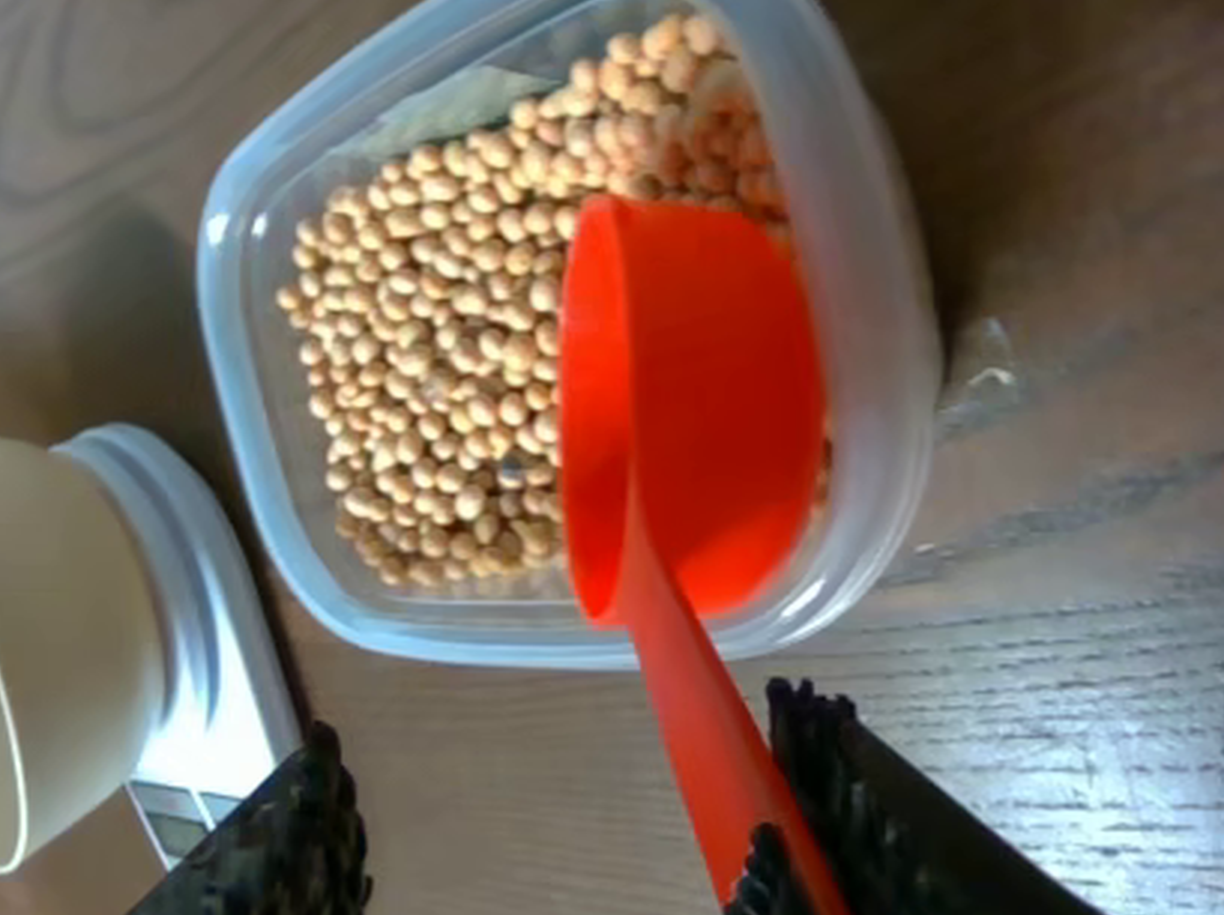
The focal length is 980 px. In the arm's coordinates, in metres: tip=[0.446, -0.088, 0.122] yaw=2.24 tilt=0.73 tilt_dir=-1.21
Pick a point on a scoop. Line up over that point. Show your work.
Scoop: pixel (686, 348)
Spot straight below the gripper: (840, 614)
Error right in the picture ≈ -0.016 m
Error up in the picture ≈ 0.041 m
Picture right, in the arm's axes = (cos(yaw), sin(yaw)) = (cos(2.24), sin(2.24)) = (-0.620, 0.784)
Picture up, in the arm's axes = (-sin(yaw), cos(yaw)) = (-0.784, -0.620)
Move = error right × picture right + error up × picture up = -0.016 × (-0.620, 0.784) + 0.041 × (-0.784, -0.620) = (-0.022, -0.038) m
Goal = tip + move = (0.446, -0.088) + (-0.022, -0.038) = (0.424, -0.126) m
Distance to move = √((-0.022)² + (-0.038)²) = 0.044 m
Already lined up (within 0.02 m)? 0.044 ≥ 0.02, so no
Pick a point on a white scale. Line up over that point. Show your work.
White scale: pixel (222, 743)
Spot straight below the gripper: (840, 614)
Error right in the picture ≈ -0.274 m
Error up in the picture ≈ -0.143 m
Picture right, in the arm's axes = (cos(yaw), sin(yaw)) = (cos(2.24), sin(2.24)) = (-0.620, 0.784)
Picture up, in the arm's axes = (-sin(yaw), cos(yaw)) = (-0.784, -0.620)
Move = error right × picture right + error up × picture up = -0.274 × (-0.620, 0.784) + (-0.143) × (-0.784, -0.620) = (0.282, -0.126) m
Goal = tip + move = (0.446, -0.088) + (0.282, -0.126) = (0.728, -0.214) m
Distance to move = √(0.282² + (-0.126)²) = 0.309 m
Already lined up (within 0.02 m)? 0.309 ≥ 0.02, so no
